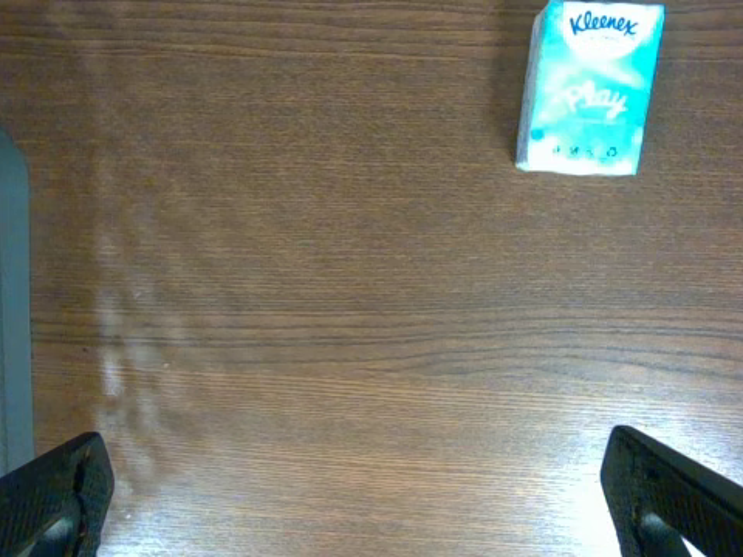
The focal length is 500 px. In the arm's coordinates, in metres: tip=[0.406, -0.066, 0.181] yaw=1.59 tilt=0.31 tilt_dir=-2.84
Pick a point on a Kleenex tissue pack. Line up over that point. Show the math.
Kleenex tissue pack: pixel (595, 39)
Spot straight below the gripper: (388, 285)
Gap right in the picture: about 0.092 m
Gap up in the picture: about 0.121 m
Picture right, in the arm's axes = (cos(yaw), sin(yaw)) = (cos(1.59), sin(1.59)) = (-0.019, 1.000)
Picture up, in the arm's axes = (-sin(yaw), cos(yaw)) = (-1.000, -0.019)
Move = gap right * picture right + gap up * picture up = 0.092 * (-0.019, 1.000) + 0.121 * (-1.000, -0.019) = (-0.123, 0.090) m
New position = tip + move = (0.406, -0.066) + (-0.123, 0.090) = (0.283, 0.024) m
Distance to move = sqrt((-0.123)^2 + 0.090^2) = 0.152 m
Lined up to begin with (within 0.02 m)? 0.152 >= 0.02, so no
